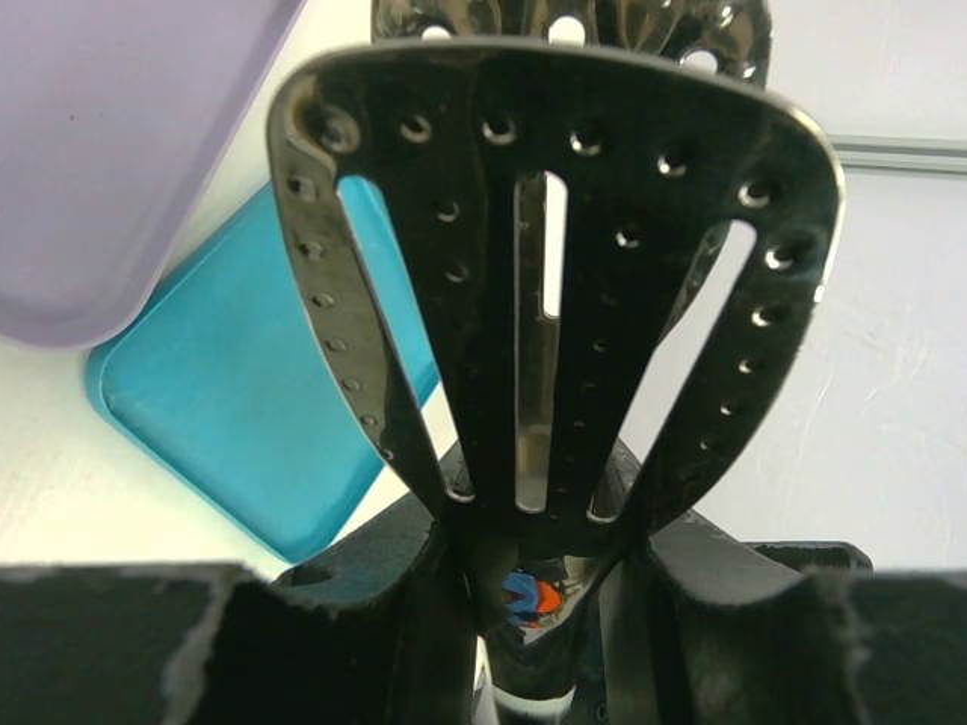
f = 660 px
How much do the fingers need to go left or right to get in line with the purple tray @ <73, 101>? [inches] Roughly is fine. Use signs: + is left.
7
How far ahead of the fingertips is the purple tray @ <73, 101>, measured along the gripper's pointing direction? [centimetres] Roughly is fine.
15
